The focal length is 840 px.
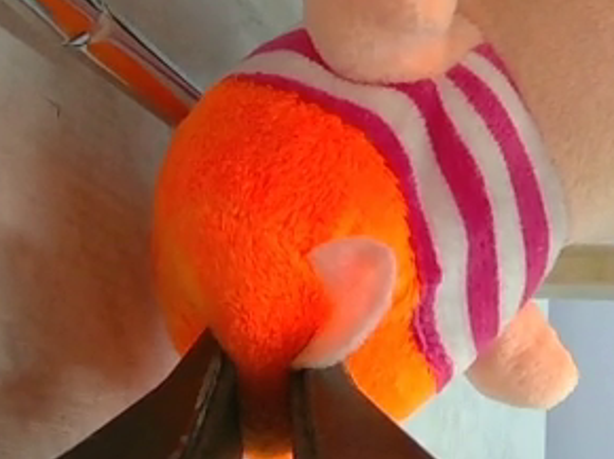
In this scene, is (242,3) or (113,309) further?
(242,3)

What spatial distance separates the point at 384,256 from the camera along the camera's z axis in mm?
125

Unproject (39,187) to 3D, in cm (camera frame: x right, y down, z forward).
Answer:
(-4.9, -0.8, 15.1)

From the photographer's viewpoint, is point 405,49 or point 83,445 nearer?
point 83,445

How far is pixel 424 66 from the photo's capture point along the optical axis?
0.431 ft

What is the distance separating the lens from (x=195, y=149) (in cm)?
12.5

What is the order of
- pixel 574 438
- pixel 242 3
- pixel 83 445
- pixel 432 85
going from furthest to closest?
1. pixel 574 438
2. pixel 242 3
3. pixel 432 85
4. pixel 83 445

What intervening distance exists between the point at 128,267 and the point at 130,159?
0.023 metres

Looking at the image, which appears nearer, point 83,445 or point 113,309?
point 83,445

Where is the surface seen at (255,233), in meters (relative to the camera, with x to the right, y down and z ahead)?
(-0.007, 0.001, 0.120)

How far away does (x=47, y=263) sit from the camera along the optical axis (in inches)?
6.04

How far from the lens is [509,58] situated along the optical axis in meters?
0.143

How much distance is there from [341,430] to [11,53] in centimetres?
9.4

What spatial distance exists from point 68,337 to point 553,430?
2.614 ft

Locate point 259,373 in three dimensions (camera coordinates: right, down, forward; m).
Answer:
(-0.007, 0.022, 0.126)

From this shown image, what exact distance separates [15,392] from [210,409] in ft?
0.202

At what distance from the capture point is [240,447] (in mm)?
127

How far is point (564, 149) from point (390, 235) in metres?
0.041

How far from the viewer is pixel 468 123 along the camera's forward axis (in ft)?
0.449

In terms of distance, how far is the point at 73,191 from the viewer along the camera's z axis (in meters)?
0.160

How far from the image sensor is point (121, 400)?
0.174 metres

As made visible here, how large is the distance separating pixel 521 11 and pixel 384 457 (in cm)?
8.9

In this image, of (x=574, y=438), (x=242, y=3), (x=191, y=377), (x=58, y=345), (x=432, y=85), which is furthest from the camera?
(x=574, y=438)
